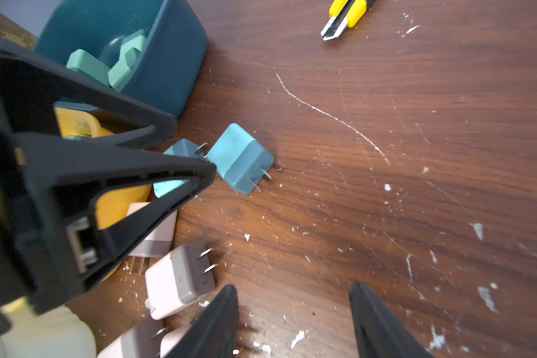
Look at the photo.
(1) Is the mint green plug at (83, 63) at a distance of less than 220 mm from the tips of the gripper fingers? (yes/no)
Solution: No
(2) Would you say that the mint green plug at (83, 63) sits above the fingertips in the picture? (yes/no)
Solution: Yes
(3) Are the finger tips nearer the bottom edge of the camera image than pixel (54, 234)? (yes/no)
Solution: Yes
